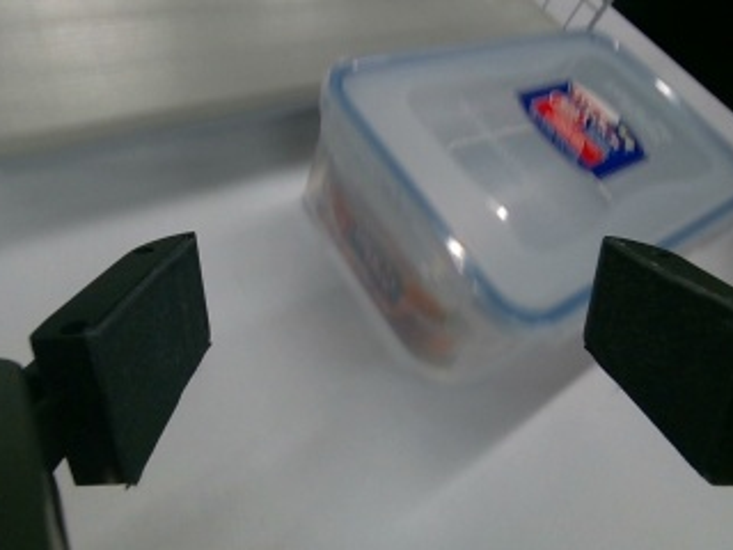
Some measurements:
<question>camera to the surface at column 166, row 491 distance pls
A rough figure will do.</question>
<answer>Approximately 15 centimetres.</answer>
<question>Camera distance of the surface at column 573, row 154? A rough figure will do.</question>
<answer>Approximately 19 centimetres.</answer>
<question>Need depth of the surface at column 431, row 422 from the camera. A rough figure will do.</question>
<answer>19 centimetres.</answer>
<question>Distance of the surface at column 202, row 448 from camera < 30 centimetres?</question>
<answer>Yes.</answer>
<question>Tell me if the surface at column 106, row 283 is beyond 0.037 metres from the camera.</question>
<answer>Yes.</answer>
